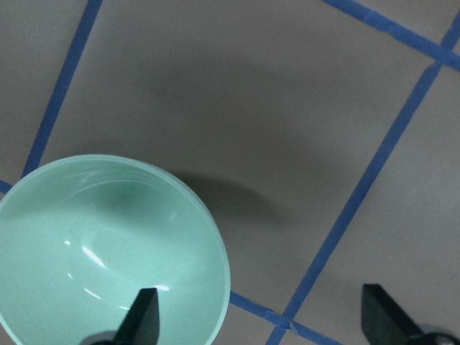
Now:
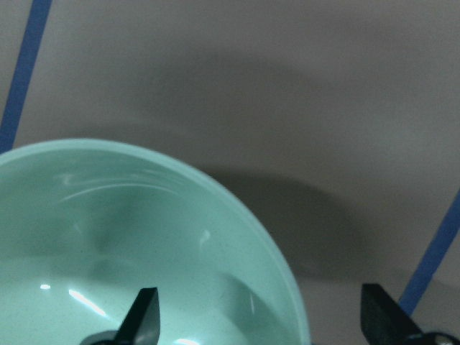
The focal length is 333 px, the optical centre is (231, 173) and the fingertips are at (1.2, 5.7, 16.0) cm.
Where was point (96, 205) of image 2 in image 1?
[102, 193]
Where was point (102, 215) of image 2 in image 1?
[106, 200]
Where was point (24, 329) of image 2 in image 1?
[49, 273]
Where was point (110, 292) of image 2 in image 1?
[109, 252]
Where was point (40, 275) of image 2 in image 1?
[61, 238]
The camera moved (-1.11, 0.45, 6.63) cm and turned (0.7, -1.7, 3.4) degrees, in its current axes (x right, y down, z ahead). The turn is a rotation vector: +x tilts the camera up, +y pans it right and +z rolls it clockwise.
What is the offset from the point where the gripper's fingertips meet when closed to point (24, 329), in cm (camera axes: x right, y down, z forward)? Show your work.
Same point in image 1: (49, 273)
Lens distortion: small
Corrected for the turn = (49, 273) rotated by (-0.7, 1.7, -3.4) degrees = (67, 286)
Shift in x = 67 - 24 = 43 px
Pixels from centre = 67 - 231 = -164 px
Depth = (focal length × move right - pixels from centre × move ahead) / shift = (333 × (-1.11) - (-164) × 6.63) / 43 = (-369.63 - (-1087.32)) / 43 = 717.69 / 43 = 16.7 cm
Right of the camera = (x - centre x) × depth / focal length = (24 - 231) × 16.7 / 333 = -10.4 cm
Down from the camera = (y - centre y) × depth / focal length = (329 - 173) × 16.7 / 333 = 7.8 cm
From the fingertips = (right, down, depth) - fingertips = (-10.4, 7.8, 16.7) - (1.2, 5.7, 16.0) = (-11.6, 2.1, 0.7) cm
Between the fingers? no
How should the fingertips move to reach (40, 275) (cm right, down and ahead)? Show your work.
Same point in image 1: (61, 238)
Lens distortion: small
Corrected for the turn = (61, 238) rotated by (-0.7, 1.7, -3.4) degrees = (77, 251)
Shift in x = 77 - 40 = 37 px
Pixels from centre = 77 - 231 = -154 px
Depth = (focal length × move right - pixels from centre × move ahead) / shift = (333 × (-1.11) - (-154) × 6.63) / 37 = (-369.63 - (-1021.02)) / 37 = 651.39 / 37 = 17.6 cm
Right of the camera = (x - centre x) × depth / focal length = (40 - 231) × 17.6 / 333 = -10.1 cm
Down from the camera = (y - centre y) × depth / focal length = (275 - 173) × 17.6 / 333 = 5.4 cm
From the fingertips = (right, down, depth) - fingertips = (-10.1, 5.4, 17.6) - (1.2, 5.7, 16.0) = (-11.3, -0.3, 1.6) cm
Between the fingers? no
